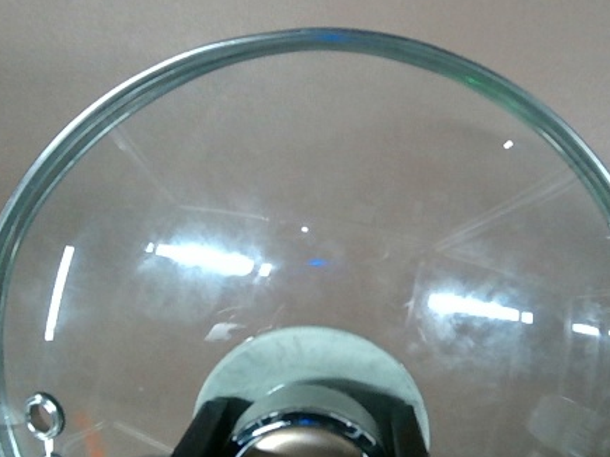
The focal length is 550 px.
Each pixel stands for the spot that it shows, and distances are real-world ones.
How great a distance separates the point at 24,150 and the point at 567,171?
36.6 centimetres

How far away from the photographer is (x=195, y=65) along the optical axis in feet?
0.583

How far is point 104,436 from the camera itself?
220mm

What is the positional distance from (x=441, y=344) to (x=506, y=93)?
5.32 inches

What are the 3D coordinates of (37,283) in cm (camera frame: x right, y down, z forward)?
(-9.6, 2.0, 20.1)

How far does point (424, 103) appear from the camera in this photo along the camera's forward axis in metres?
0.314

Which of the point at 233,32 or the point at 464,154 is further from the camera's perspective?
the point at 233,32

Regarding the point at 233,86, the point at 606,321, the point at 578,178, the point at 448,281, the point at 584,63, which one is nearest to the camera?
the point at 578,178

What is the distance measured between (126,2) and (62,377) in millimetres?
264

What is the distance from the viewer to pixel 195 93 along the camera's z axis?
27.0 centimetres

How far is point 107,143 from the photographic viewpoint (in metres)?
0.198

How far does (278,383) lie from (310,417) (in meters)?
0.024

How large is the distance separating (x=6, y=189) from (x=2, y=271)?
10.08 inches

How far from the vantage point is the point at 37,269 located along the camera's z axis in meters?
0.199

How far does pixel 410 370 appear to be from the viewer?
259 mm

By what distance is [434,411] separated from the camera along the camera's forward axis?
0.249 meters

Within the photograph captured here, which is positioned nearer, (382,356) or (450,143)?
(382,356)

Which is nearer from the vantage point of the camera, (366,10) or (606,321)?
(606,321)

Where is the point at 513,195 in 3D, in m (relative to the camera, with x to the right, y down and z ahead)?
(0.118, -0.019, 0.299)

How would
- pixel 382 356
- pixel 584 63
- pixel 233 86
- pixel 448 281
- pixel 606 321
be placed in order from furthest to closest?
pixel 584 63, pixel 233 86, pixel 448 281, pixel 606 321, pixel 382 356

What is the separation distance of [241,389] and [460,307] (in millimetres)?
149

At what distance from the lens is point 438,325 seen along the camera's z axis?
0.267 meters

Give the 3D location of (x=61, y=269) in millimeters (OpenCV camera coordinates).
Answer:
(-90, 15, 206)
